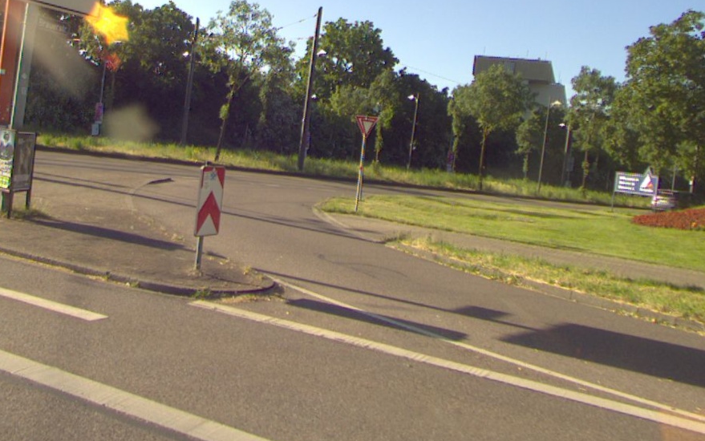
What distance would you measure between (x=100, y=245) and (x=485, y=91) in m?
41.5

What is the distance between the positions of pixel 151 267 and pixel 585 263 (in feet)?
40.8

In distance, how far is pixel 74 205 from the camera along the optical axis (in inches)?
581

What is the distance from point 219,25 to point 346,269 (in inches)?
1067

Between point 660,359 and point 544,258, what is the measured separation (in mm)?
10096

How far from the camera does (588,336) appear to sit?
373 inches

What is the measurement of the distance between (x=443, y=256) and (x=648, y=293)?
3.27 metres

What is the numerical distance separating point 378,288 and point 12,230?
16.4 feet

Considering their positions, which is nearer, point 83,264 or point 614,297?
point 83,264

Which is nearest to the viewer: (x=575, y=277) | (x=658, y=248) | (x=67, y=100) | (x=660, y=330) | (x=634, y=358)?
(x=634, y=358)

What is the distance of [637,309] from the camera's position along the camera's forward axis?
38.2 feet

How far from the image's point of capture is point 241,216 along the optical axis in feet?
59.9

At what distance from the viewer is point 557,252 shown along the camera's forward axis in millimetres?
20634

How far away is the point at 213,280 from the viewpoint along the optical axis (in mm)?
8814

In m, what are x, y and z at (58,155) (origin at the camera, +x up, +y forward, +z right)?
(2.49, 31.16, -12.08)

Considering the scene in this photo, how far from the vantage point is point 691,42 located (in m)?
37.0

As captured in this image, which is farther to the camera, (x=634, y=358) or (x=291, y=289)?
(x=291, y=289)

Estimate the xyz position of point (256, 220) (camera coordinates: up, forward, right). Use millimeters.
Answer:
(0, 17744, -2186)

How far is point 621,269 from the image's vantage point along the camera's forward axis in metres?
18.6

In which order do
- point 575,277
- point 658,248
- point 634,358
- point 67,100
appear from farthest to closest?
point 67,100 → point 658,248 → point 575,277 → point 634,358

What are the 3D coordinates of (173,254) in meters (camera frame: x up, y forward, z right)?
(-0.44, 10.04, -2.31)

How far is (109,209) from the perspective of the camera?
14901mm

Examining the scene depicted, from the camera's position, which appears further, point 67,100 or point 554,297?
point 67,100
